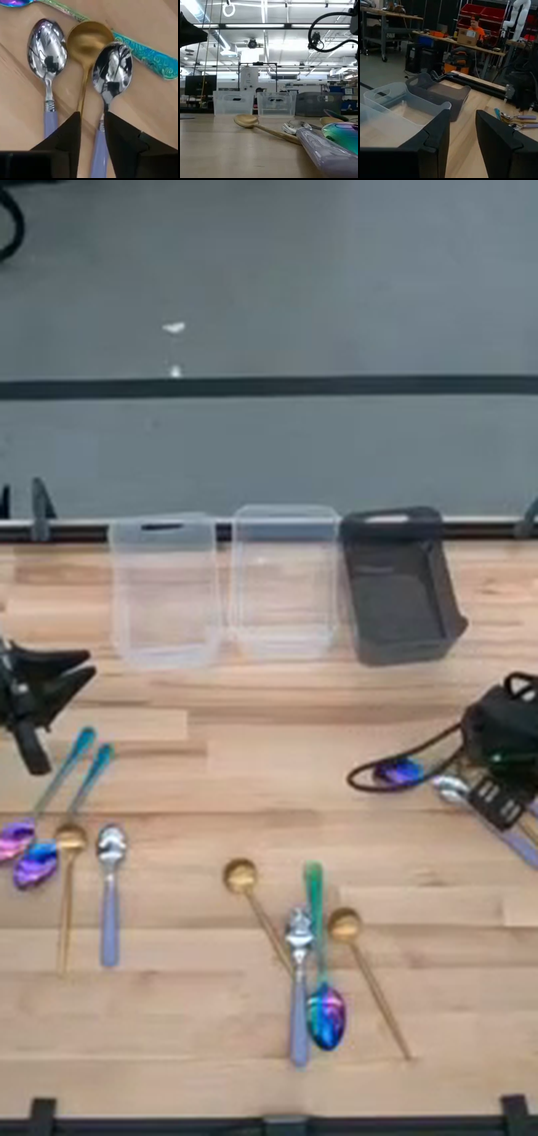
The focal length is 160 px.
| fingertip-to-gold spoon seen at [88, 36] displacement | 4mm to the left; 51mm up; 40mm forward |
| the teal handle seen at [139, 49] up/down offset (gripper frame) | 40mm up |
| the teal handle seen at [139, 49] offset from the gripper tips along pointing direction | 44mm |
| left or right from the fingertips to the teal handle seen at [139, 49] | Right |
